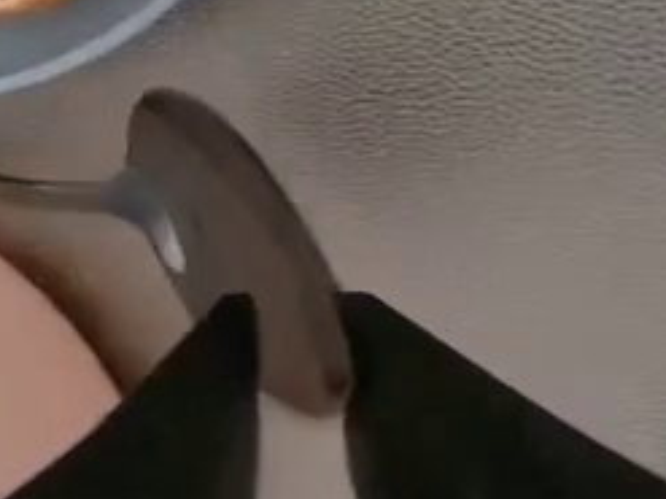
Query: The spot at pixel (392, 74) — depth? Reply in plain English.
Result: 0.144 m from the camera.
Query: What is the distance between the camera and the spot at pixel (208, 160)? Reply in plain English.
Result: I'd say 0.144 m.
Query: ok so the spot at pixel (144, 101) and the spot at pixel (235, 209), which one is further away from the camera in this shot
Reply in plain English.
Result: Probably the spot at pixel (144, 101).
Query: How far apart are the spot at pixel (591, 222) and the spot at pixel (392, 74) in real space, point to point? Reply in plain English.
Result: ~0.039 m
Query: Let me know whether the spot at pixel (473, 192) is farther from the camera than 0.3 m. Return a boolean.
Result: False
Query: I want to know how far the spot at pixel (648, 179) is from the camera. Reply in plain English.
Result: Its depth is about 0.136 m.
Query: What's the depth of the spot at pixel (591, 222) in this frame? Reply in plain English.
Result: It's 0.142 m away.
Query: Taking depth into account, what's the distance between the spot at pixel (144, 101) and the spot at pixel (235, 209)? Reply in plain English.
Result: 0.036 m
